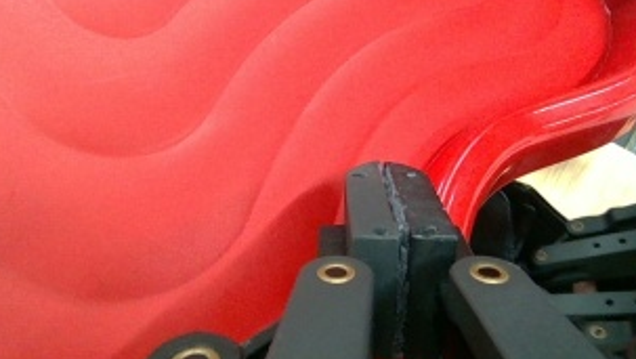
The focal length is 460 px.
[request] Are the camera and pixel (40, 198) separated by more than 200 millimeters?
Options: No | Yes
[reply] No
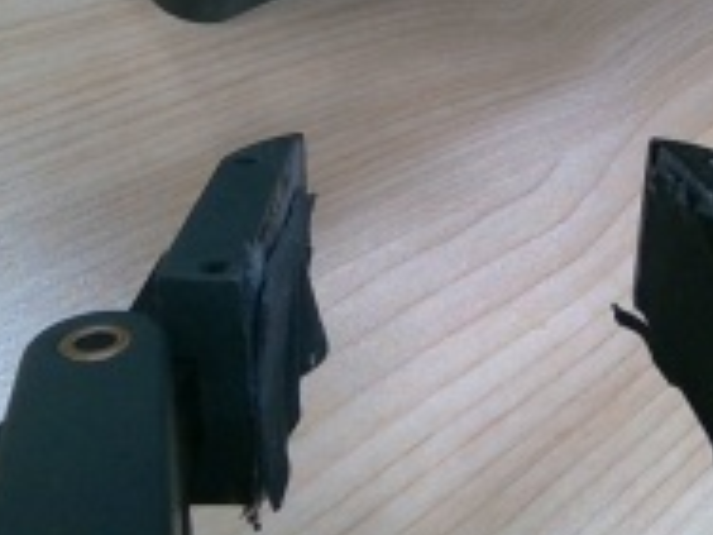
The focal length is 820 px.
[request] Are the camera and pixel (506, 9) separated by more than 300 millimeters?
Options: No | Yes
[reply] No
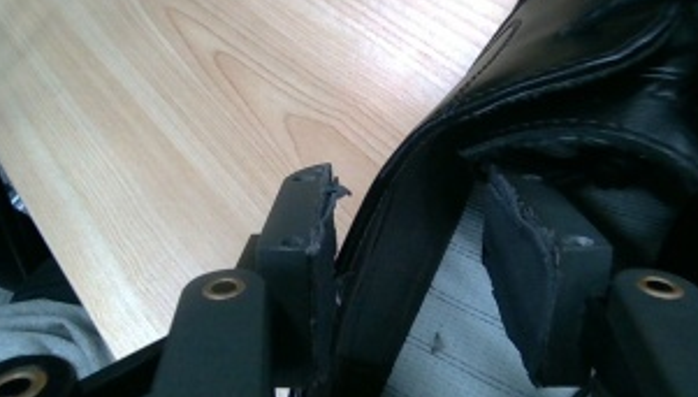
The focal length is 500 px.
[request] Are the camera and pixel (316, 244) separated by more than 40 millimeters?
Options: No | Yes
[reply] Yes
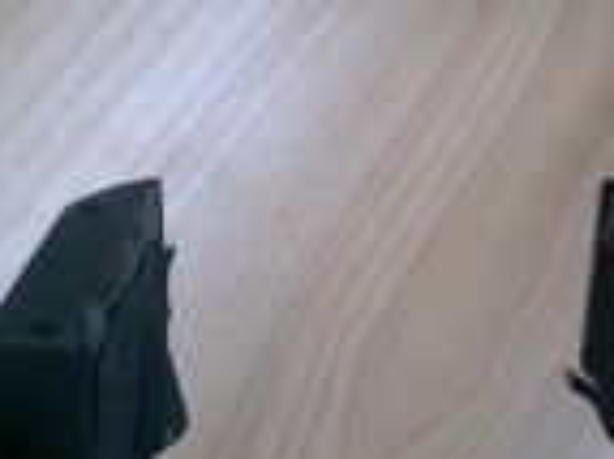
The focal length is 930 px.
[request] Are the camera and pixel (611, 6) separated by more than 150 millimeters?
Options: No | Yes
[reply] Yes
